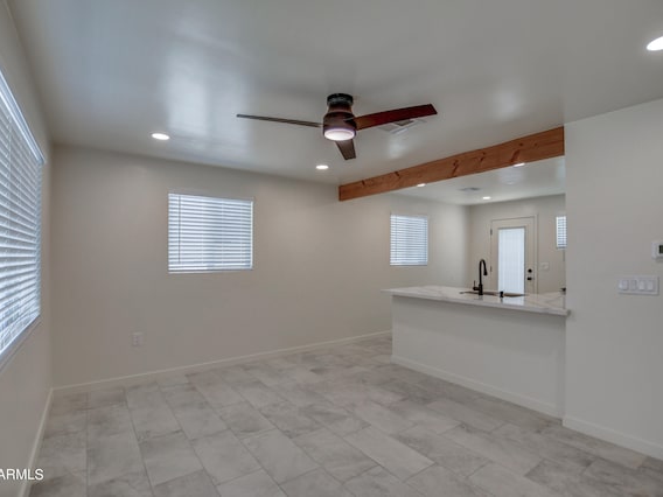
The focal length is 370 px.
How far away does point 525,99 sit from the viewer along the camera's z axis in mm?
2591

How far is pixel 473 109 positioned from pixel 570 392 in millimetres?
2363

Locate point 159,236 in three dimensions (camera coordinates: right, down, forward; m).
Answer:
(-1.93, -0.14, 4.20)

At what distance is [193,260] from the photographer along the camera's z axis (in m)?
4.43

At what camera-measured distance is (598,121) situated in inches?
112

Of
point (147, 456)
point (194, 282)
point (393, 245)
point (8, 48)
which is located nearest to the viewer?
point (8, 48)

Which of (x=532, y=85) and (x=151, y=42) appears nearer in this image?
(x=151, y=42)

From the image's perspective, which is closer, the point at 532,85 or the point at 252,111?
the point at 532,85

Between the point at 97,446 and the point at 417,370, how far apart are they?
3.21 m

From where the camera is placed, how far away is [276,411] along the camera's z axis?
3300 mm

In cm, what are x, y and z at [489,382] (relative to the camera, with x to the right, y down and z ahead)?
(158, 133, 371)

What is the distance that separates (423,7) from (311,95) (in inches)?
41.0

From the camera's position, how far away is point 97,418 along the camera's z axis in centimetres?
318

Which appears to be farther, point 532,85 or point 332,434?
point 332,434

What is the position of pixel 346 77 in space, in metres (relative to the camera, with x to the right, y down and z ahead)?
(0.09, -1.05, 2.30)

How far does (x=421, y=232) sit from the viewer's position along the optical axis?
22.8 ft

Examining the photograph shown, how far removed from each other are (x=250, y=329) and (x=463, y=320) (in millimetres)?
2616

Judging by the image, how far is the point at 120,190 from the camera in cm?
400

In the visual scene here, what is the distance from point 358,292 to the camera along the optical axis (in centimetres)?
594

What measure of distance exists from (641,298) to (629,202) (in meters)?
0.69

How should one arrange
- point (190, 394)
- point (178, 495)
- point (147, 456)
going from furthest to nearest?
point (190, 394)
point (147, 456)
point (178, 495)

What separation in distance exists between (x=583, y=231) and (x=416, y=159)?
72.2 inches

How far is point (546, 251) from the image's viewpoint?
21.4 ft
